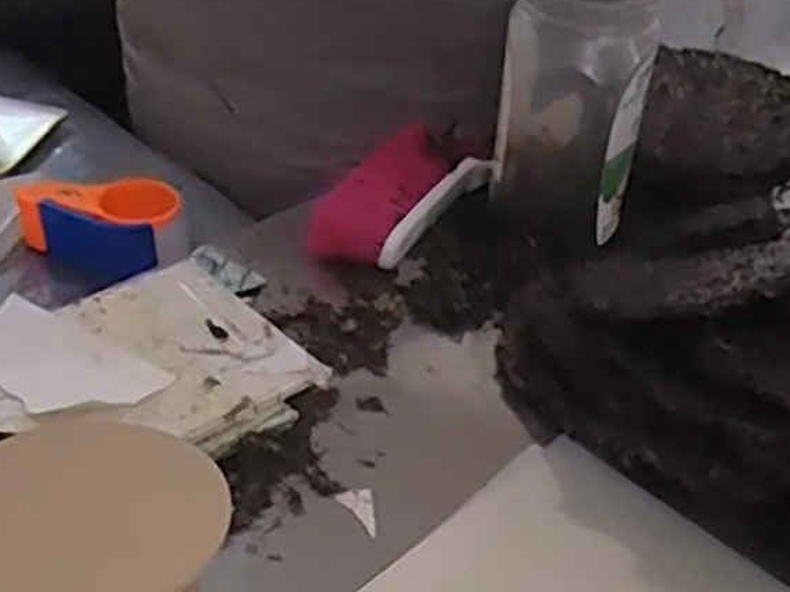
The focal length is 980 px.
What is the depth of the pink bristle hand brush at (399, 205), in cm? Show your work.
Opposite edges: (308, 249), (490, 162)
Real size parallel to the image plane ≈ 17.8 cm
Apparent size = √((490 − 308)² + (249 − 162)²) = 202 px
Depth = focal length × real size / apparent size = 980 × 17.8 / 202 = 86.4 cm
